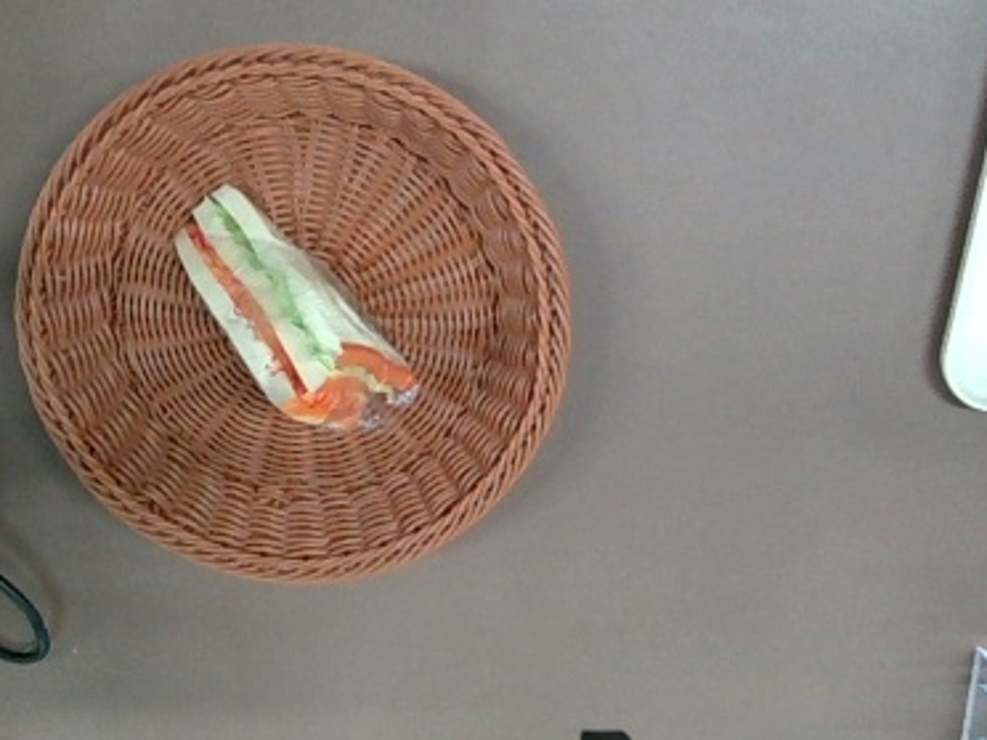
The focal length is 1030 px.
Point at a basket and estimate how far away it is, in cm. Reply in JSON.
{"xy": [104, 417], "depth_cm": 58.0}
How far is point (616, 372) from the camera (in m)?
0.61
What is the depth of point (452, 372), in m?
0.58
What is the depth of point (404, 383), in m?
0.53
